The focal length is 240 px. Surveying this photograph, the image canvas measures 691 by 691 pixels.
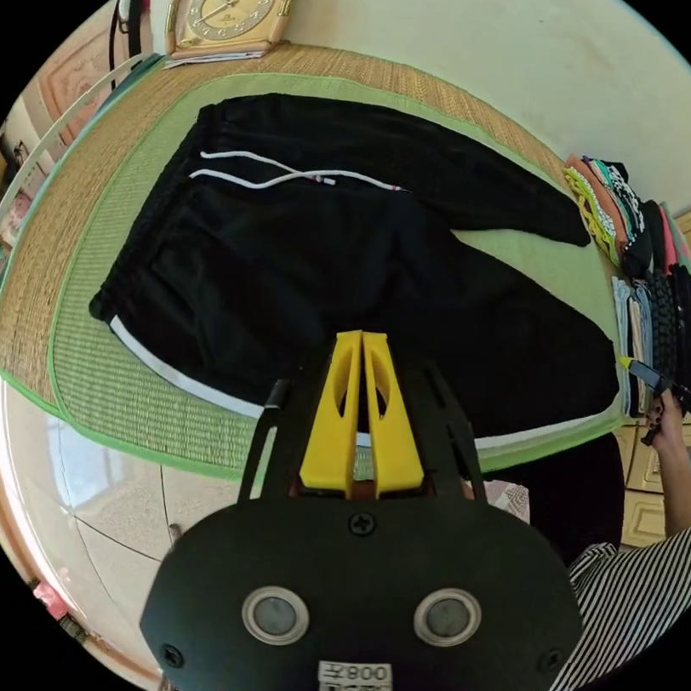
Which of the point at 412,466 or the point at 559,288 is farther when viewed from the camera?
the point at 559,288

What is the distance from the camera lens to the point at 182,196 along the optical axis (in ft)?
0.806

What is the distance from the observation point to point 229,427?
0.229 metres

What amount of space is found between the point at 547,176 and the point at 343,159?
73.6cm

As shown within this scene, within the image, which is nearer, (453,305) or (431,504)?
(431,504)

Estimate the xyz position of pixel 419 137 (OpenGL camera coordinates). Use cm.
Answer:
(13.4, 40.0, -34.1)

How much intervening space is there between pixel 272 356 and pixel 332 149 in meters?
0.330

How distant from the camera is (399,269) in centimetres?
28.6

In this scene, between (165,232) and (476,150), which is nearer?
(165,232)

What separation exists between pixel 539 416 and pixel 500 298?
0.665 feet

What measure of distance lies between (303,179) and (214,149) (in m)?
0.165

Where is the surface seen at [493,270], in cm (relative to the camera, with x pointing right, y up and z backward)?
(23.1, 11.8, -32.0)

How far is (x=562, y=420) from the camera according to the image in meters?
0.302

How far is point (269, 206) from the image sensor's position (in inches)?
10.49

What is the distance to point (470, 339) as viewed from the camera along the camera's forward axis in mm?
292

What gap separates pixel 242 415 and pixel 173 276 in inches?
6.98

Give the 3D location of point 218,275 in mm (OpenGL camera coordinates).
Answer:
(-140, 76, -237)

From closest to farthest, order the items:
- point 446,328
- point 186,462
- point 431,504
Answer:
point 431,504 < point 186,462 < point 446,328

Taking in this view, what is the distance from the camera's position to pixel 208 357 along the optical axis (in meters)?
0.228

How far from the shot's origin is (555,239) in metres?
0.405

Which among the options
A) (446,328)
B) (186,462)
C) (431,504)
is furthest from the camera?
(446,328)

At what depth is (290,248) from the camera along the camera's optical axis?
0.263m

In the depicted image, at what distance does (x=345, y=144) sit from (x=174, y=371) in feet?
1.331
